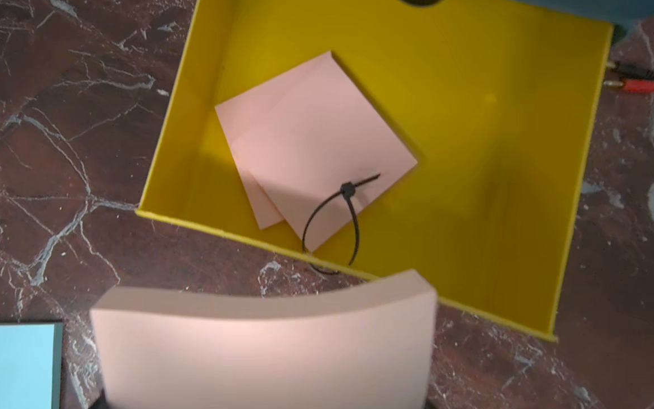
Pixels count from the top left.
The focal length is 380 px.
true distance the open yellow drawer seen at <504, 165> to the surface at <312, 50> = 128 mm
true distance the surface at <145, 161> to the surface at <120, 210> = 44 mm
true distance the surface at <373, 171> to the surface at <192, 197> = 107 mm
true distance the surface at <72, 284> to the surface at <496, 381> = 333 mm
camera-to-open yellow drawer seen at <504, 165> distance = 238 mm
greater camera distance (the surface at <192, 197>, the surface at <145, 161>) = the surface at <145, 161>
the surface at <496, 381> range from camera = 304 mm
estimated depth of the surface at <72, 284> = 281 mm
